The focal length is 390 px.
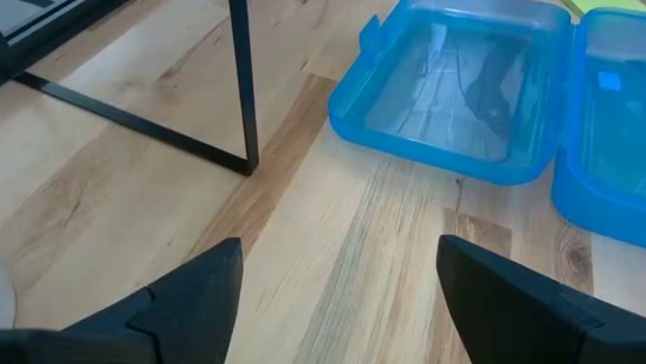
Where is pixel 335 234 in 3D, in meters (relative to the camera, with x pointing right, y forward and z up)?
(0.007, 0.216, -0.029)

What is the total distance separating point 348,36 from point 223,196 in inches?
7.71

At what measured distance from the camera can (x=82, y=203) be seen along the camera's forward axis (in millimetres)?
213

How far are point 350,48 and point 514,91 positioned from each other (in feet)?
0.443

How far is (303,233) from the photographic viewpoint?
215 millimetres

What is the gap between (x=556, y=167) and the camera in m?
0.237

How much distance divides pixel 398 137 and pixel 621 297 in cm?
14.5

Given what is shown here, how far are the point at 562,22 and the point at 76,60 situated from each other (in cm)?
40.1

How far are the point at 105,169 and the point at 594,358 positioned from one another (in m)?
0.245

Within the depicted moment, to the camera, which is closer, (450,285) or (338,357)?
(450,285)

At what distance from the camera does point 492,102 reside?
300mm

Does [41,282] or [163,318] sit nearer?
[163,318]

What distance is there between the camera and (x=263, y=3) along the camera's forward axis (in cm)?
36.6

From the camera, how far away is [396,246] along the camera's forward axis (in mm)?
215

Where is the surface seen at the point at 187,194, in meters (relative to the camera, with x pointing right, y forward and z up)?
(-0.079, 0.224, -0.007)

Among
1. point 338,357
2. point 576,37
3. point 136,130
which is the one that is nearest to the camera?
point 338,357

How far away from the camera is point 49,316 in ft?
0.569

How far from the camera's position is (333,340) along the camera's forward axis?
0.181 metres

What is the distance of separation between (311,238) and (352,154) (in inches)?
2.71

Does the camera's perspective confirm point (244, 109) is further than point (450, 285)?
Yes

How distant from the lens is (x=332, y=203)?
9.02 inches

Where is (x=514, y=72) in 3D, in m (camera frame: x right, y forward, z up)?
(0.157, 0.327, 0.090)

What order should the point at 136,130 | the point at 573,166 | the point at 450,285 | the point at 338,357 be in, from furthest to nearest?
1. the point at 136,130
2. the point at 573,166
3. the point at 338,357
4. the point at 450,285
